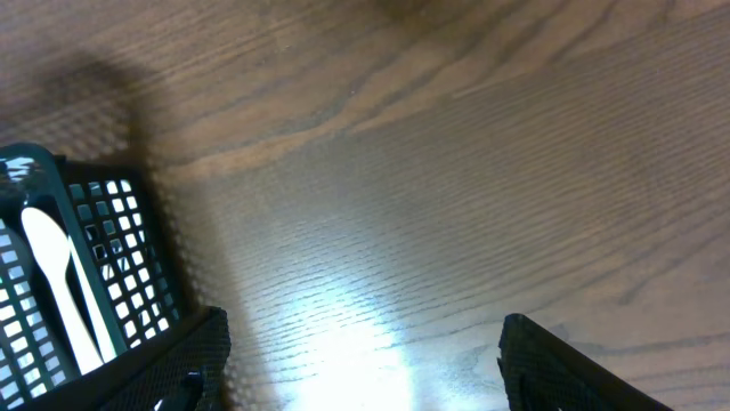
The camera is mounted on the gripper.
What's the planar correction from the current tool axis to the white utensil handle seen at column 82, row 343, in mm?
Go 216mm left and 144mm down.
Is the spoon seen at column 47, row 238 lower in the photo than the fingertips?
No.
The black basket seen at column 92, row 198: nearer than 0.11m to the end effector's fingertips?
no
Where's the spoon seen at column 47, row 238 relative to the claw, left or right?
I'd say left.
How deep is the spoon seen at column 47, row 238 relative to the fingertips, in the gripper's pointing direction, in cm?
Still 16.3cm.
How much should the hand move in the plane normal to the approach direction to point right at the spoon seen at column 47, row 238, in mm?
Go 234mm left and 65mm down.
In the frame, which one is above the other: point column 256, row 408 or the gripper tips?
The gripper tips appear above point column 256, row 408 in the frame.
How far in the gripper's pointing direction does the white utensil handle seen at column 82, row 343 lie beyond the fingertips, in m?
Estimated 0.139m.
